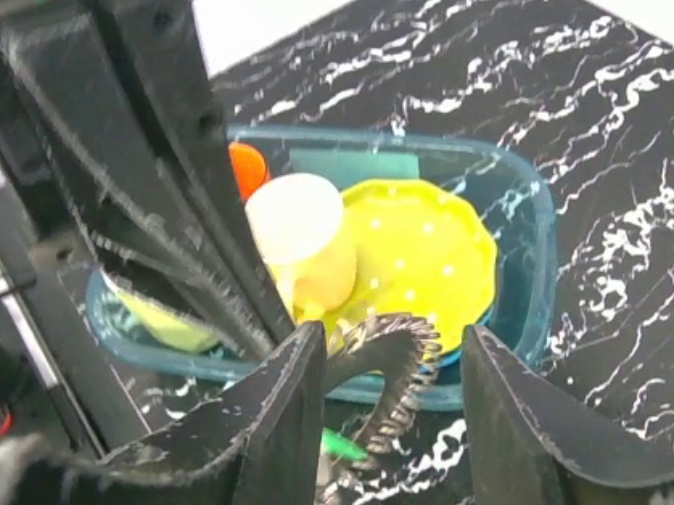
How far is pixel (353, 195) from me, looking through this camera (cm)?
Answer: 59.6 cm.
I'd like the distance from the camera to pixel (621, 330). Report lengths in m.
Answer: 0.513 m.
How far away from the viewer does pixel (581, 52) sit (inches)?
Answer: 28.5 in.
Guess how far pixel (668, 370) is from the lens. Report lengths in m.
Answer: 0.486 m.
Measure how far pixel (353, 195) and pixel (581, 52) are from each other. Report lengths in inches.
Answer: 14.0 in.
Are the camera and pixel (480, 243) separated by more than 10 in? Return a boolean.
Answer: True
